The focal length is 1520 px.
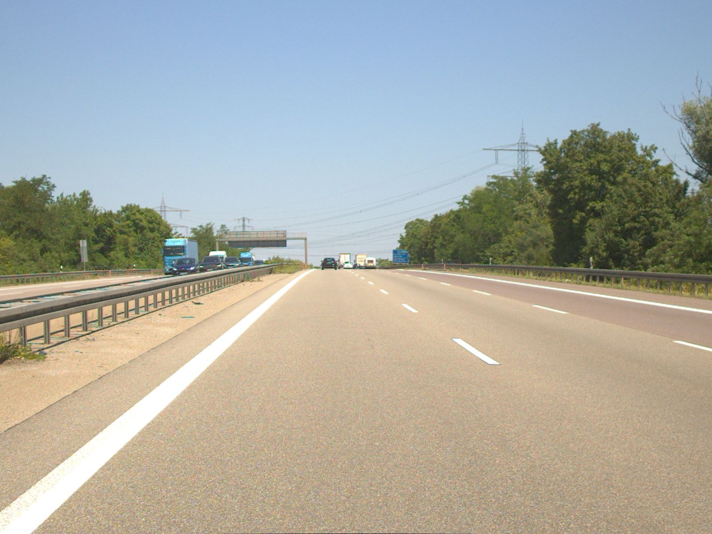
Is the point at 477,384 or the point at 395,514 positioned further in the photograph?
the point at 477,384

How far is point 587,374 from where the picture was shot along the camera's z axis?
737 inches

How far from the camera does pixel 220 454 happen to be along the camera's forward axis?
1122 centimetres

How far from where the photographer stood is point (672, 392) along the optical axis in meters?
16.5

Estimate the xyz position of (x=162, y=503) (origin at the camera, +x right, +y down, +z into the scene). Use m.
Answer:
(-1.16, 1.40, 9.08)

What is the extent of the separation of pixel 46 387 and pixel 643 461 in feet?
25.4

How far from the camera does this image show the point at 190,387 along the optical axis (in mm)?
16545

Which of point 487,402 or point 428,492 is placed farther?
point 487,402

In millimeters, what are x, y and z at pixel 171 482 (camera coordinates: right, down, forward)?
(-1193, 1388, 9874)

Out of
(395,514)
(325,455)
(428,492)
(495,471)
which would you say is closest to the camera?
(395,514)

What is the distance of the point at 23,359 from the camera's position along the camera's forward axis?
2034 cm

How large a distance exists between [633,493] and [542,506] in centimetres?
77

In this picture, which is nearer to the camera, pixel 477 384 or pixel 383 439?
pixel 383 439

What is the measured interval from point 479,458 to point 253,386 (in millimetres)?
5958

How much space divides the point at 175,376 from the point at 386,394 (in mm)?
3202

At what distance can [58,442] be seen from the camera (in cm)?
1182

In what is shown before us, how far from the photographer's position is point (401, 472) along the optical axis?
33.9 ft

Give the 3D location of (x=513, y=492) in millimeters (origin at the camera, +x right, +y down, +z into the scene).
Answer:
(983, 1399, 9533)

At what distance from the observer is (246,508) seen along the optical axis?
8.91 metres

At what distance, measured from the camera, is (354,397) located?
15.6 m

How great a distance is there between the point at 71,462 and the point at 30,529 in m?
2.31

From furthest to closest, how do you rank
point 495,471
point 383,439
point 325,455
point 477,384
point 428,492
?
1. point 477,384
2. point 383,439
3. point 325,455
4. point 495,471
5. point 428,492

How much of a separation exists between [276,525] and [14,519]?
1.48 m
